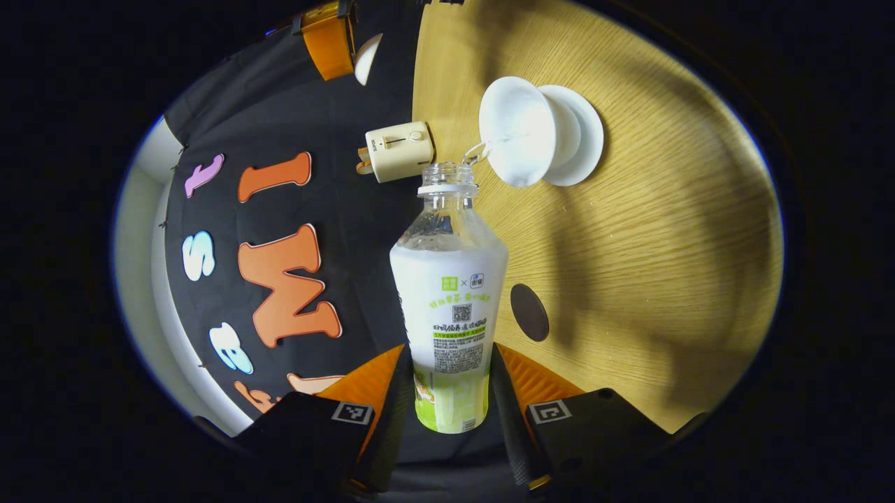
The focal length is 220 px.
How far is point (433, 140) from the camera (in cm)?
45.0
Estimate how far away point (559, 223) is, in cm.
16.4
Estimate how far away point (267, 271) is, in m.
0.49
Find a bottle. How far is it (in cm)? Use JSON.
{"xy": [449, 256], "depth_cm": 8.4}
